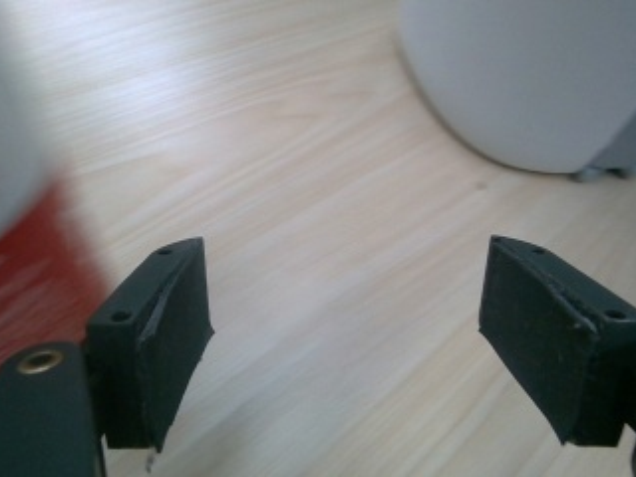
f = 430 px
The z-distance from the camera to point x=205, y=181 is twenty centimetres.
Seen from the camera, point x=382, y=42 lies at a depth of thirty centimetres.
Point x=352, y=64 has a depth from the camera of twenty-eight centimetres.
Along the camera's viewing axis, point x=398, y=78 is twenty-seven centimetres out.
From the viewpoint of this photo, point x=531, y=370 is nine centimetres away.
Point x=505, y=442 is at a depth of fifteen centimetres.
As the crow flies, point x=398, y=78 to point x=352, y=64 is three centimetres.
